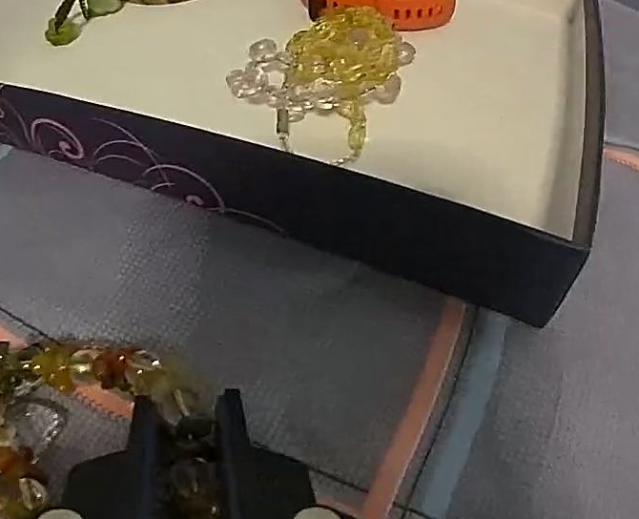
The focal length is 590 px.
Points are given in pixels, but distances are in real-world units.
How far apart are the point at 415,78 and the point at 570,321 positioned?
109 mm

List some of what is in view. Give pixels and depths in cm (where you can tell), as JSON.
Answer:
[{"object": "yellow bead string", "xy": [331, 62]}, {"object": "dark box", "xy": [217, 191], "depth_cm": 15.9}, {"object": "amber mixed-bead necklace", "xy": [27, 421]}]

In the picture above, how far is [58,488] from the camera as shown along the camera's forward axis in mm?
114

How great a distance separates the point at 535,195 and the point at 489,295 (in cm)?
5.0

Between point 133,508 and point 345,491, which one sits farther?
point 345,491

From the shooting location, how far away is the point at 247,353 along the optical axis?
5.50 inches

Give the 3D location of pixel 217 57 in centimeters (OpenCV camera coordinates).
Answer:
(-3.8, -8.0, 22.0)

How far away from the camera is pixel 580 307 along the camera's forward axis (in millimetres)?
151

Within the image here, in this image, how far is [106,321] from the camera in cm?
14.4

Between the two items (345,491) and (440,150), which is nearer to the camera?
(345,491)

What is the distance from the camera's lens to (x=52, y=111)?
0.160m

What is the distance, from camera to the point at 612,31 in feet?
0.827

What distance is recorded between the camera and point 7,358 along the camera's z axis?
126 mm

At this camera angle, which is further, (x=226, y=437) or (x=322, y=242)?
(x=322, y=242)

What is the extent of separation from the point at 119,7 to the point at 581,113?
20.6 cm

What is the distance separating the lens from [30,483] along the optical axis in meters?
0.108

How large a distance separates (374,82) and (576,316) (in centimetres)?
9.5

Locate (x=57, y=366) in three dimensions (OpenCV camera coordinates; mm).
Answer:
(-61, 26, 126)
